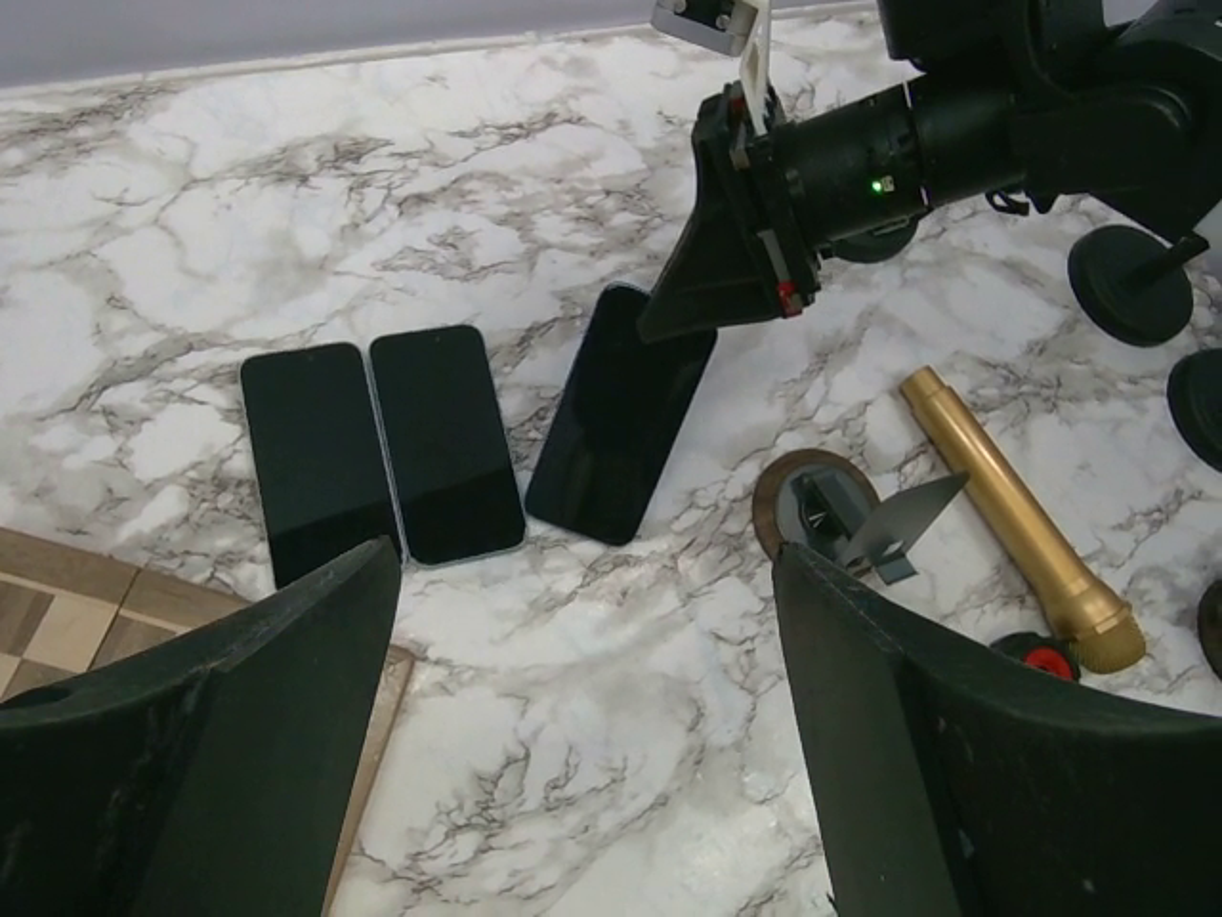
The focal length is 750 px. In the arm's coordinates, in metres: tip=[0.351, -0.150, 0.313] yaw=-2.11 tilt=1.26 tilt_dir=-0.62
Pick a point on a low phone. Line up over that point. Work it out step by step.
Low phone: at (319, 469)
Spot straight below the gripper: (478, 691)
Offset right in the image ≈ -0.098 m
Offset up in the image ≈ 0.119 m
Image right, in the arm's axes = (cos(yaw), sin(yaw)) = (cos(-2.11), sin(-2.11)) = (-0.513, -0.858)
Image up, in the arm's axes = (-sin(yaw), cos(yaw)) = (0.858, -0.513)
Move = offset right × image right + offset up × image up = -0.098 × (-0.513, -0.858) + 0.119 × (0.858, -0.513) = (0.152, 0.023) m
Goal = tip + move = (0.351, -0.150) + (0.152, 0.023) = (0.503, -0.127) m
Distance to move = √(0.152² + 0.023²) = 0.154 m
Lined up before the move (within 0.02 m)? 0.154 ≥ 0.02, so no
